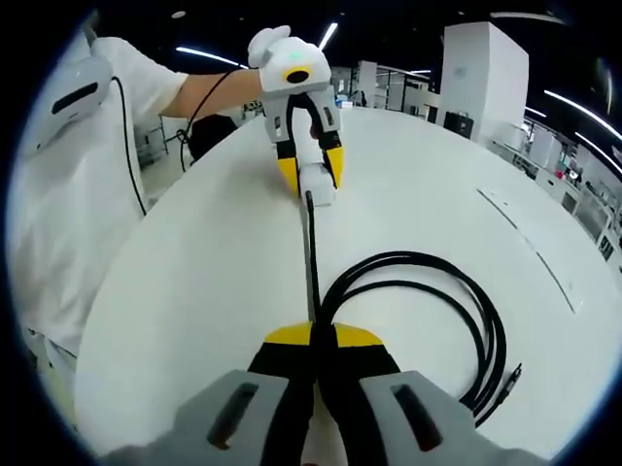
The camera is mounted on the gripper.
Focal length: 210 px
line length the spot at (244, 365) to the spot at (210, 324) (m) ... 0.04
the spot at (261, 316) range from camera (m) ... 0.13
lens-to-spot at (187, 272) distance (m) ... 0.15
the spot at (296, 192) distance to camera (m) ... 0.24
distance from the spot at (261, 316) to the spot at (296, 192) (m) ... 0.15
the spot at (244, 365) depth (from camera) (m) ... 0.10
the spot at (337, 326) depth (m) ... 0.11
